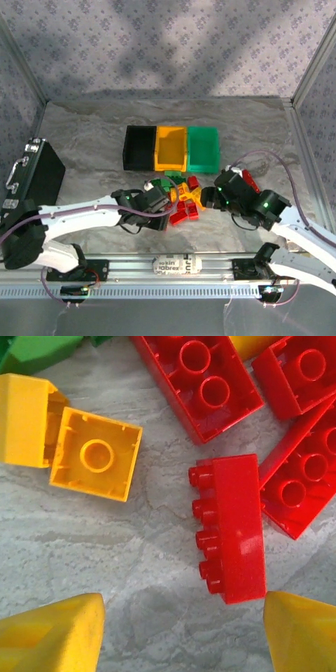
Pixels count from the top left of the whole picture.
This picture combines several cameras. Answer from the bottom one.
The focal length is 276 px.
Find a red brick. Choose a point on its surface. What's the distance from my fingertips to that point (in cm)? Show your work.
Where the fingertips would meet: pixel (183, 607), depth ~ 9.3 cm
Red brick: pixel (230, 529), depth ~ 11.4 cm
Ahead = object depth - fingertip depth = 11.4 - 9.3 = 2.1 cm
Right of the fingertips ~ 2.0 cm
Down from the fingertips ~ -2.5 cm
Total distance = sqrt(ahead**2 + right**2 + down**2) = sqrt(2.1**2 + 2.0**2 + (-2.5)**2) = 3.8 cm
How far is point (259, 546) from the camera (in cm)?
11.7
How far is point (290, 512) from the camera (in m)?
0.133
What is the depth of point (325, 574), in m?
0.160
